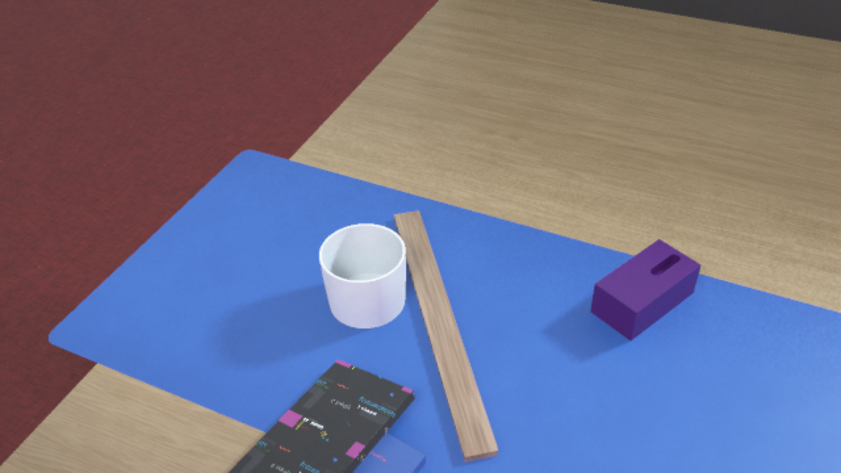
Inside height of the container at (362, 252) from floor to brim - 5.7 cm
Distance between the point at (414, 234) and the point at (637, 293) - 22.3 cm
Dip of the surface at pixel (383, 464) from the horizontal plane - 0°
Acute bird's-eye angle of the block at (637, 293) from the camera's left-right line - 40°
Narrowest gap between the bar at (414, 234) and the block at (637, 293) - 12.0 cm
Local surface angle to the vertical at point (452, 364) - 90°
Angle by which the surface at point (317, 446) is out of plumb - 80°
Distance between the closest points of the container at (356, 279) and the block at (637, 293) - 16.3 cm
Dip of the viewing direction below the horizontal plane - 42°
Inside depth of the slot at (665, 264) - 1.2 cm
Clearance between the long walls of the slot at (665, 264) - 0.9 cm
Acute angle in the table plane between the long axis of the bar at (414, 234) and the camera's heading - 10°
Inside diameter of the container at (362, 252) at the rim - 7.0 cm
